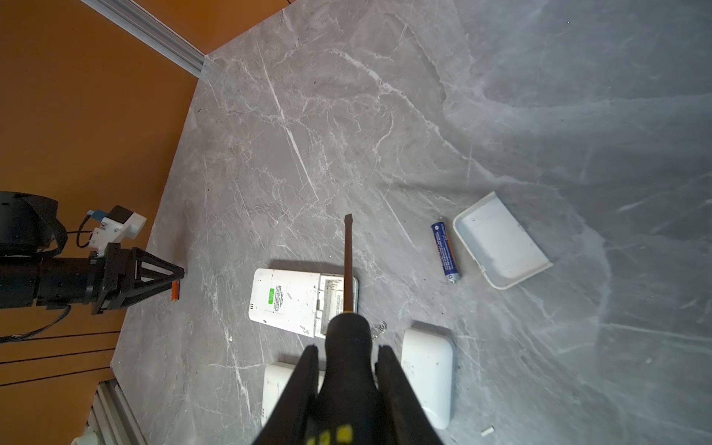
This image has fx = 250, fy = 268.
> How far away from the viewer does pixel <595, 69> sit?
around 167 mm
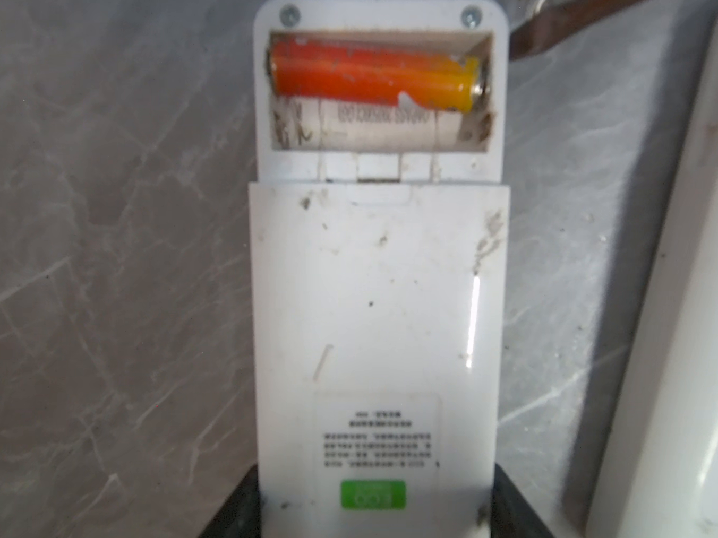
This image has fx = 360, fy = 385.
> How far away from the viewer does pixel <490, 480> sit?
around 78 mm
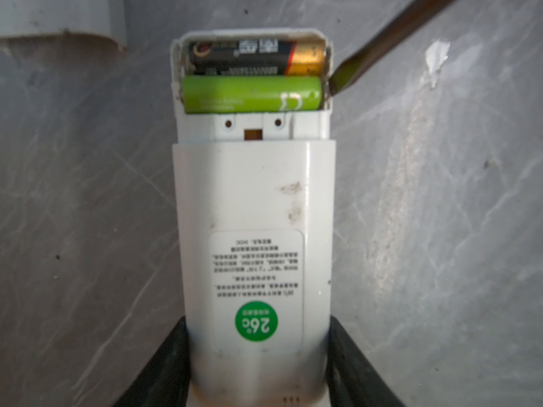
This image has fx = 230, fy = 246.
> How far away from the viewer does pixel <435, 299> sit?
around 95 mm
